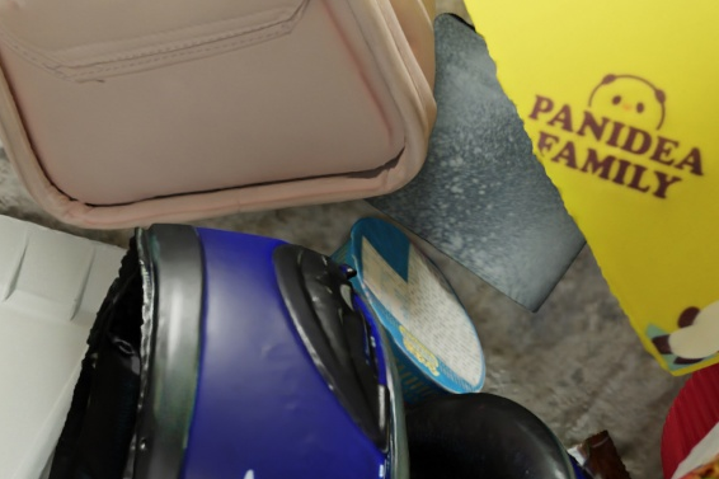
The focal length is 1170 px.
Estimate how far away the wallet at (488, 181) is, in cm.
56.0
